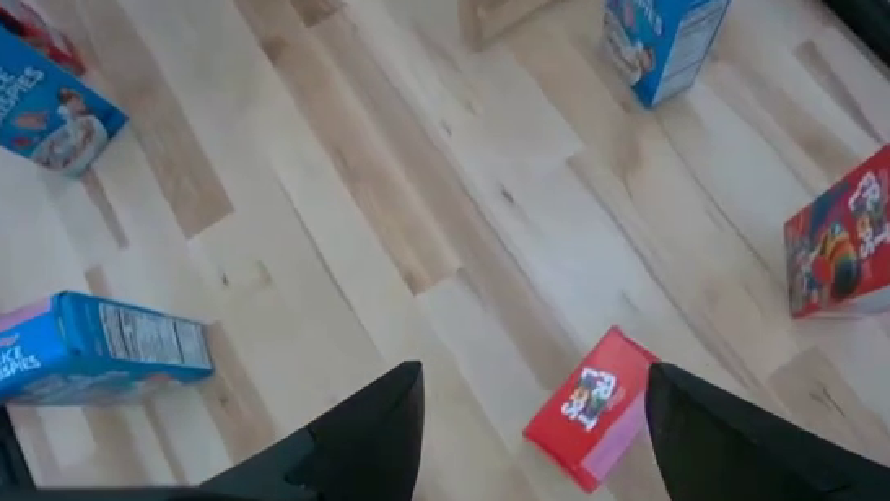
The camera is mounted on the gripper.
<question>In the approach direction, what's the distance between the fingertips and the red cereal box at [586, 425] in meters? Digits only.</question>
<answer>0.118</answer>
<question>What left/right and up/down correction puts the red cereal box at [586, 425] dead ahead of the jaws in meters? Digits only. Use signs: + is right and down.</question>
<answer>(+0.036, +0.091)</answer>
